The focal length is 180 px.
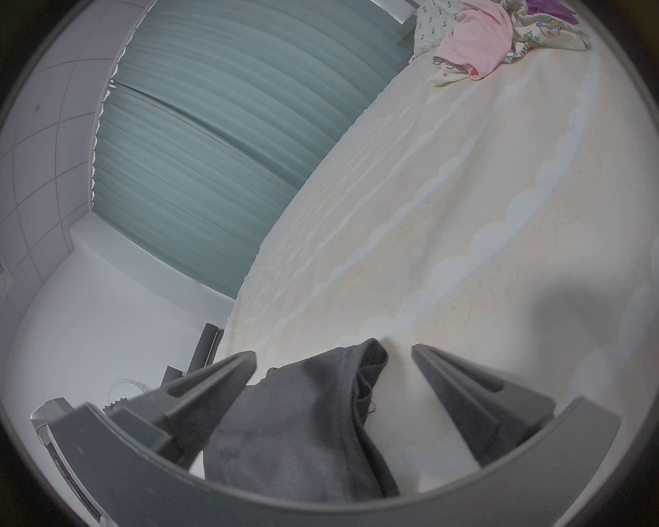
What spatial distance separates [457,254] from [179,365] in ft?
7.653

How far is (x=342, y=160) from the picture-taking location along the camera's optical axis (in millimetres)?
475

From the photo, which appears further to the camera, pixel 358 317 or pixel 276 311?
pixel 276 311

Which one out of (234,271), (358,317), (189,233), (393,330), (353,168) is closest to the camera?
(393,330)

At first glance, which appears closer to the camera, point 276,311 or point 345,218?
point 345,218

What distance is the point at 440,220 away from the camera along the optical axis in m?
0.103

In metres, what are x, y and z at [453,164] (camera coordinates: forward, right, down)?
(0.111, 0.098, -0.079)

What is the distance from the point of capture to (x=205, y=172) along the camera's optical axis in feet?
4.120

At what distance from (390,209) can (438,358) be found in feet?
0.432

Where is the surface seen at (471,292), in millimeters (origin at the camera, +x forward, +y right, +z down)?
(69, 66, 13)

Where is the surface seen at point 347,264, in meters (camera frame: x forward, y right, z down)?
(0.173, 0.018, 0.000)

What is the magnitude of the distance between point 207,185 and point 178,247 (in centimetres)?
90.1

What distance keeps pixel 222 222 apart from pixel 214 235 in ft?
0.639

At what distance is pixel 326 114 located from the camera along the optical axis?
3.523ft

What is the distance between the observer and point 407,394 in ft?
0.224

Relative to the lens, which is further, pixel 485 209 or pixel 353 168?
pixel 353 168

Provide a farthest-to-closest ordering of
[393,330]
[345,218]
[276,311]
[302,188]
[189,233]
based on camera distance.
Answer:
[189,233] → [302,188] → [276,311] → [345,218] → [393,330]

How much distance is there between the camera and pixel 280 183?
139.0cm

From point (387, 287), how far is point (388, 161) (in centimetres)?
18.7

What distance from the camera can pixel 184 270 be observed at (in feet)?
6.173

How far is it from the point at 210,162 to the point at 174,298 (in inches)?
61.41

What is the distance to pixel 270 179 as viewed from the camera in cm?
136.5

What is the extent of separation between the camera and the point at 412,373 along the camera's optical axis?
0.073 metres
